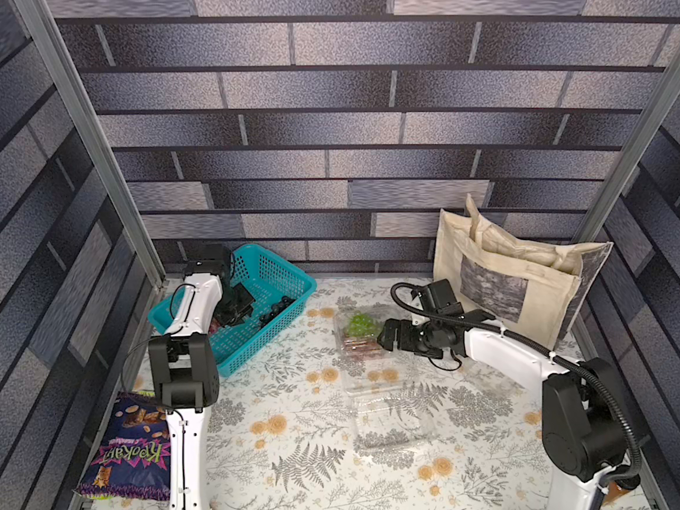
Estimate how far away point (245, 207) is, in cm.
110.3
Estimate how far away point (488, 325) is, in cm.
68.3
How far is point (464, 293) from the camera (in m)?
1.103
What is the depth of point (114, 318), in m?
1.051
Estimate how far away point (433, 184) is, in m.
1.061
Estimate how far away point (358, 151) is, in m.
0.989
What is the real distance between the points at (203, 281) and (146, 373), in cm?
37.4
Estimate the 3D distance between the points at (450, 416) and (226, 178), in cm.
77.5
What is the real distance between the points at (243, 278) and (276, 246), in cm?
12.9
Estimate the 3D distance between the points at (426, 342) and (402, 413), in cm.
21.9
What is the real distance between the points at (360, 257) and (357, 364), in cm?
35.0
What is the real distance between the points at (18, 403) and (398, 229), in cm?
92.1
